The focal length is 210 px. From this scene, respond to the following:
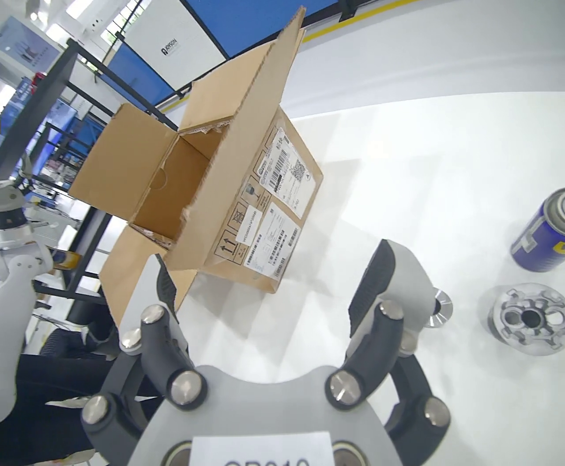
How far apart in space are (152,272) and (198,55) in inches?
142.31

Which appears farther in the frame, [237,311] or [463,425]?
[237,311]

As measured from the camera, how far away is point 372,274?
0.298 ft

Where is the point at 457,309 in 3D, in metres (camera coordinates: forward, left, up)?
(0.225, -0.202, -0.083)

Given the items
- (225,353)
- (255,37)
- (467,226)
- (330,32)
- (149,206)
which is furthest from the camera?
(255,37)

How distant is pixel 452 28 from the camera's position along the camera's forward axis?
1.096 meters

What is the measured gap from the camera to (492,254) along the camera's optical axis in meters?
0.221

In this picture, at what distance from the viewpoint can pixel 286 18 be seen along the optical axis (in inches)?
76.88

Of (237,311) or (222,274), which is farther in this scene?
(237,311)

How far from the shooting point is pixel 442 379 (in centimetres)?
21.3

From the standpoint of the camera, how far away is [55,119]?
8.575ft

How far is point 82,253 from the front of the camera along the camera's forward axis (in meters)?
0.764

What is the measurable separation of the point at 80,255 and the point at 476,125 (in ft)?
3.707

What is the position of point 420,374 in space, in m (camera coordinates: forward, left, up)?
(0.073, -0.052, -0.050)

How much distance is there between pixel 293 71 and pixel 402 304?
239.4 centimetres

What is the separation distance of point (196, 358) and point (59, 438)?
64.7 cm

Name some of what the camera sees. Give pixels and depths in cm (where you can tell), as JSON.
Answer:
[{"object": "small metal disc", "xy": [441, 309], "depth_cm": 19.6}, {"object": "blue can", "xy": [540, 241]}, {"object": "box", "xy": [265, 208], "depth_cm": 31.4}]

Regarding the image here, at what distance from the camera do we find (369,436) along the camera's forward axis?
4.9 cm
